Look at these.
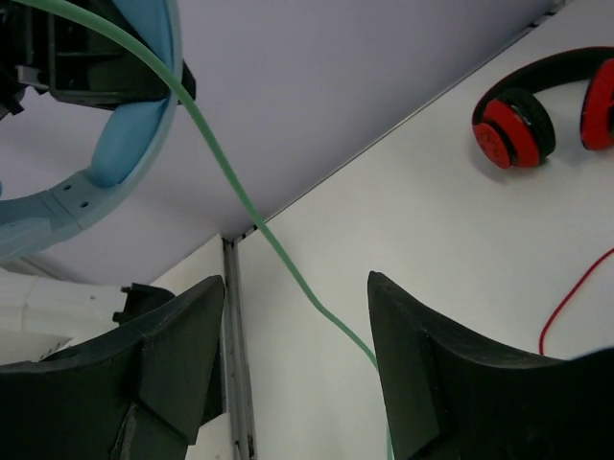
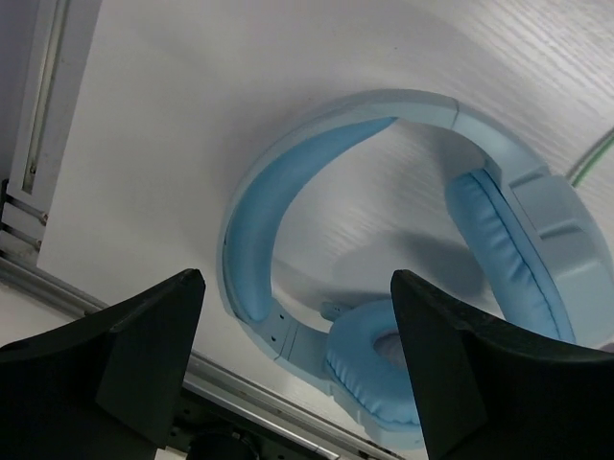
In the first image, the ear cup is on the right.
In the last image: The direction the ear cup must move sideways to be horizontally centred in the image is left.
